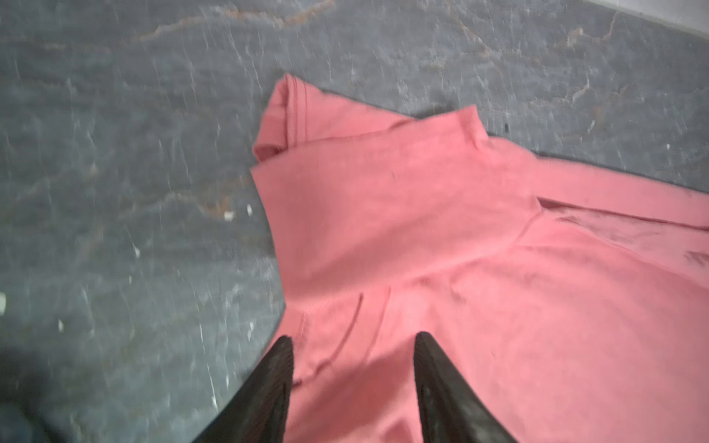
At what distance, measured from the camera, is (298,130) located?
0.191m

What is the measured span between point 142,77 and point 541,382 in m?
0.387

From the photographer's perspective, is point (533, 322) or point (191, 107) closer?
point (191, 107)

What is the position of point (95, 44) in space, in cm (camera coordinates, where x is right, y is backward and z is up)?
(-18.9, -18.0, 11.4)

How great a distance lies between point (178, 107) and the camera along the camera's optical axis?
18.5 cm

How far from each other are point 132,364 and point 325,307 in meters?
0.123

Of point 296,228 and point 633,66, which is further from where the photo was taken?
point 633,66

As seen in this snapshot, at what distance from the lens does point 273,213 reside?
0.590 feet

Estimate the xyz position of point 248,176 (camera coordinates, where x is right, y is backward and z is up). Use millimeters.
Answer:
(-80, -187, 25)

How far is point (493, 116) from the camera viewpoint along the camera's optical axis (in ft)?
0.799

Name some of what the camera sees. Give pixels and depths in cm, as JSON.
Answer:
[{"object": "salmon-pink t-shirt", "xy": [441, 230], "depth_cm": 19.5}]

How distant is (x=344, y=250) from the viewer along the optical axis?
0.590 feet

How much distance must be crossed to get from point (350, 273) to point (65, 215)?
0.189 metres

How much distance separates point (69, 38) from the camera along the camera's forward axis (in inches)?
7.00

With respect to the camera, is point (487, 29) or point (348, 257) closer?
point (348, 257)

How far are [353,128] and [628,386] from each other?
32.6cm

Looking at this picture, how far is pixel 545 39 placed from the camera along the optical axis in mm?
276

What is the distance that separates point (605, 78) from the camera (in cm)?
28.7
